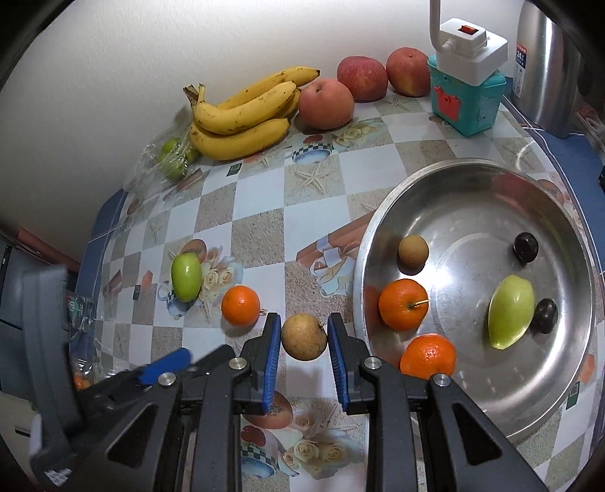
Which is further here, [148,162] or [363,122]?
[148,162]

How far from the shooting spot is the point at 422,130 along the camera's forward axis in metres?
0.220

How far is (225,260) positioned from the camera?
0.821 ft

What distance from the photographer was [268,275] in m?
0.223

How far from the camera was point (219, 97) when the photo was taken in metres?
0.334

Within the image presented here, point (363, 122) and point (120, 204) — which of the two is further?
point (120, 204)

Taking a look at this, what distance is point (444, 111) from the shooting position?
0.201 m

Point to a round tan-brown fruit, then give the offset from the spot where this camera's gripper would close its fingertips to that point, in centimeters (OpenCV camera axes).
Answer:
(303, 336), offset (0.0, 0.2, -1.6)

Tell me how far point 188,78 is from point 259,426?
0.527 metres

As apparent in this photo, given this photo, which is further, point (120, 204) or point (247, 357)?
point (120, 204)

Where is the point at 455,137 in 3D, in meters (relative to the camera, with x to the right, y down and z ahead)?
(0.184, -0.145, 0.202)

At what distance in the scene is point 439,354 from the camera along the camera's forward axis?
120mm

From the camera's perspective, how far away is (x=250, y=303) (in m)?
0.192

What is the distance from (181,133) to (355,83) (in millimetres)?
339

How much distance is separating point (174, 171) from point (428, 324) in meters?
0.412

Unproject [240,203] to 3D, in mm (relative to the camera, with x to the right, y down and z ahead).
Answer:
(-74, -68, 268)

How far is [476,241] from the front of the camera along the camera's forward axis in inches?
6.35

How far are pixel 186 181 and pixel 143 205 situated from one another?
13.6 cm
